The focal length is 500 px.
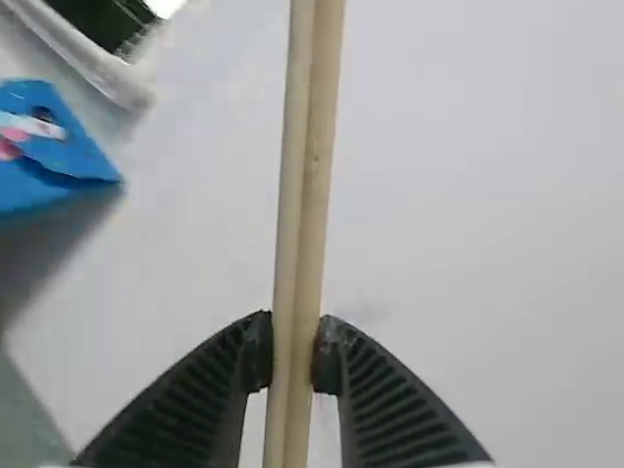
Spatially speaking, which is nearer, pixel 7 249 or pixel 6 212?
pixel 6 212

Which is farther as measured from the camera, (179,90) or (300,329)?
(179,90)

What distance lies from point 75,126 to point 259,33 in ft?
0.62

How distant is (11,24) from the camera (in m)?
0.55

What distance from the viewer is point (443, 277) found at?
36.2 centimetres

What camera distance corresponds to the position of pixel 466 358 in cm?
34.9

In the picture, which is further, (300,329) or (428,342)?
(428,342)

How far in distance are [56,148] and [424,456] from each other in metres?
0.45

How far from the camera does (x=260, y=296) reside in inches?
15.89

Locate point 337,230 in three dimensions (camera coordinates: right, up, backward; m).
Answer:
(0.020, 0.003, -0.393)

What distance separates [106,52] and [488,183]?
36.0cm

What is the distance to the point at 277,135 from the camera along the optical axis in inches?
16.71

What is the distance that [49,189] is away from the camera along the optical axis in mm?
428

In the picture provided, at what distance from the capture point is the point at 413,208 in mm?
377

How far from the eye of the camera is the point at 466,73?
382 millimetres

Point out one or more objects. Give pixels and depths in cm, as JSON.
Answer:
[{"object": "blue box", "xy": [28, 148], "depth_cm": 43.5}]

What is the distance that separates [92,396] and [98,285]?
0.09 m

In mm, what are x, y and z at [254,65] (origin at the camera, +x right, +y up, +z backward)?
(-51, 148, -444)
